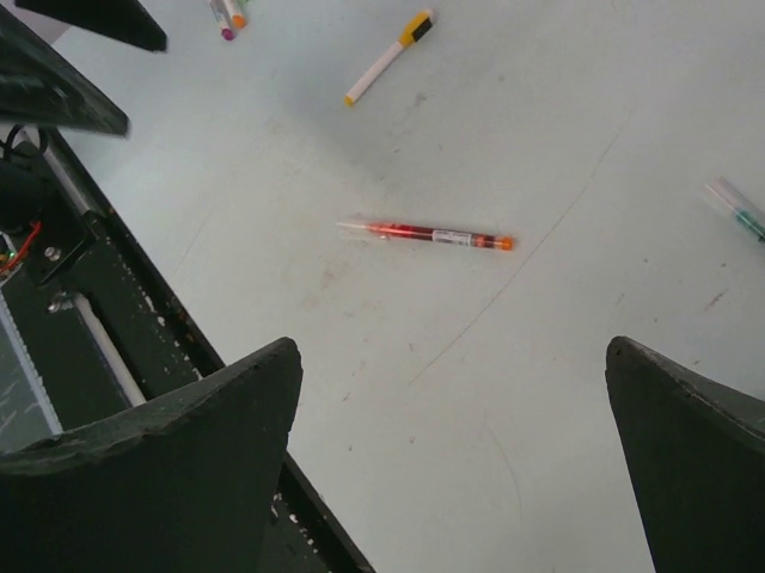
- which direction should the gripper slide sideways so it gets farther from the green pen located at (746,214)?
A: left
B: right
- A
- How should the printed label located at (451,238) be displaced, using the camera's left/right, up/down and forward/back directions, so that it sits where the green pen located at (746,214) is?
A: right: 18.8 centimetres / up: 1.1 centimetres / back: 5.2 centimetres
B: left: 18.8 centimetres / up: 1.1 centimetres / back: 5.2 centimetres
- A
